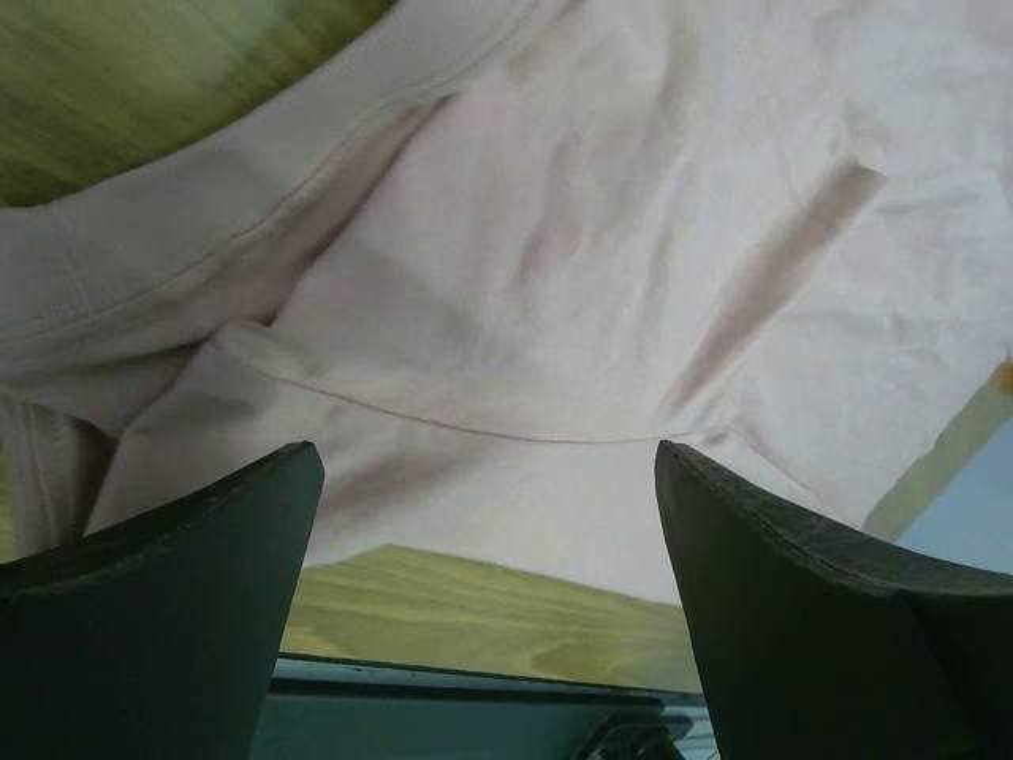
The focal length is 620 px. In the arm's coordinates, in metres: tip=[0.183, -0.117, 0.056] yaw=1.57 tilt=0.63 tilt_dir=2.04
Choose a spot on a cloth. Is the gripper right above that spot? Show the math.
Cloth: pixel (705, 225)
Going straight down, the gripper lands at: (395, 360)
Gap right in the picture ≈ 0.125 m
Gap up in the picture ≈ 0.016 m
Picture right, in the arm's axes = (cos(yaw), sin(yaw)) = (cos(1.57), sin(1.57)) = (0.001, 1.000)
Picture up, in the arm's axes = (-sin(yaw), cos(yaw)) = (-1.000, 0.001)
Move = gap right × picture right + gap up × picture up = 0.125 × (0.001, 1.000) + 0.016 × (-1.000, 0.001) = (-0.016, 0.125) m
Target = tip + move = (0.183, -0.117) + (-0.016, 0.125) = (0.167, 0.008) m
Length of the move = √((-0.016)² + 0.125²) = 0.126 m
Lined up (within 0.02 m)? 0.126 ≥ 0.02, so no
